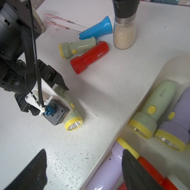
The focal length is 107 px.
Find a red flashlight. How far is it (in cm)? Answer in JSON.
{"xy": [91, 56], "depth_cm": 31.1}
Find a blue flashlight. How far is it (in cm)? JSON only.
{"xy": [95, 29], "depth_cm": 34.2}
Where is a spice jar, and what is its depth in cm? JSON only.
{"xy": [123, 36], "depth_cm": 28.9}
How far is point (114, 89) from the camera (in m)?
0.290
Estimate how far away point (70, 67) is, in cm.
36.2
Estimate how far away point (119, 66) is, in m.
0.311
